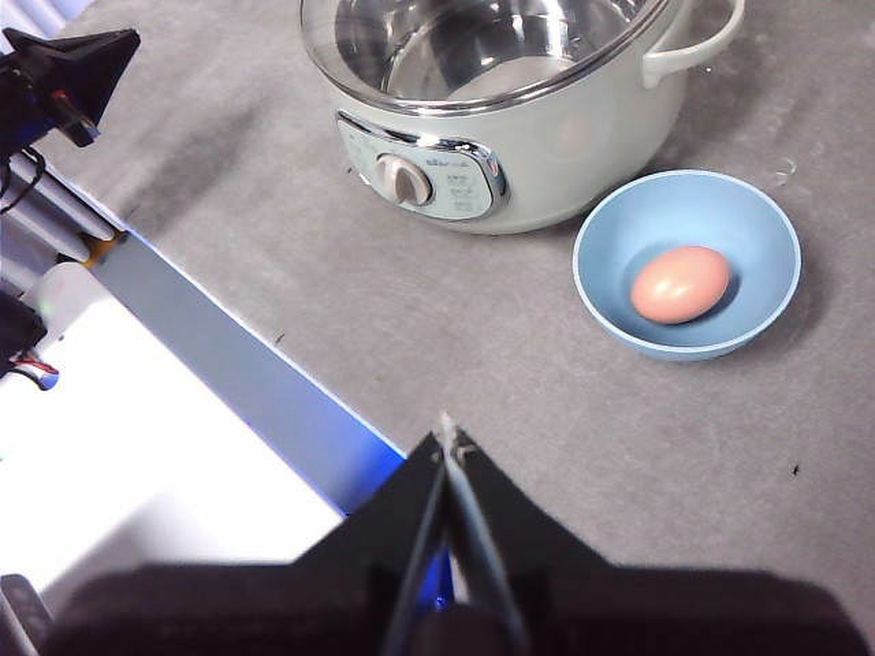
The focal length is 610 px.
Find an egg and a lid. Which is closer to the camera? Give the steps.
Egg: at (681, 283), depth ≈ 36.0 cm
Lid: at (442, 58), depth ≈ 47.4 cm
Depths: 36.0 < 47.4
Answer: egg
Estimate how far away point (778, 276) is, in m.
0.349
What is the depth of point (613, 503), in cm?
35.3
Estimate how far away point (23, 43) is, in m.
0.400
